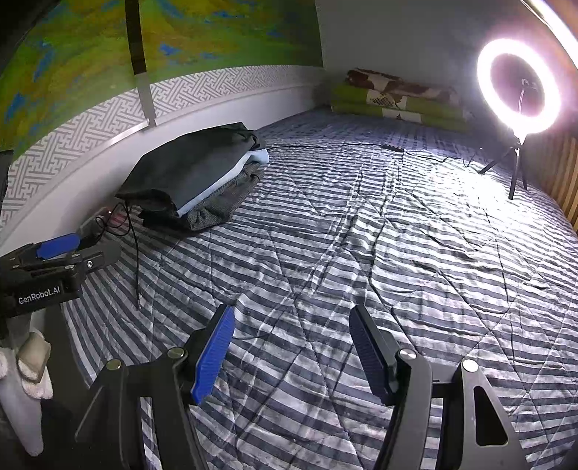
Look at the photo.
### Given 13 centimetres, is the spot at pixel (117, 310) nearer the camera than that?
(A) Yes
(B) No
B

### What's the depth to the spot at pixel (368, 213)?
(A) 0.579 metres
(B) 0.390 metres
B

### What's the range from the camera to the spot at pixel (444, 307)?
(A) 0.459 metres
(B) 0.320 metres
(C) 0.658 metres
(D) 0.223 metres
D

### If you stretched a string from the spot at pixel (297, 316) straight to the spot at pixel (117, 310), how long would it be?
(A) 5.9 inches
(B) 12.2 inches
B

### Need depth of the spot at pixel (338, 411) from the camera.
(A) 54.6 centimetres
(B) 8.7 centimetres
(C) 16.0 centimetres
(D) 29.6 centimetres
C

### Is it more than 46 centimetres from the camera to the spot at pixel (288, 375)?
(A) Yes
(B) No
B

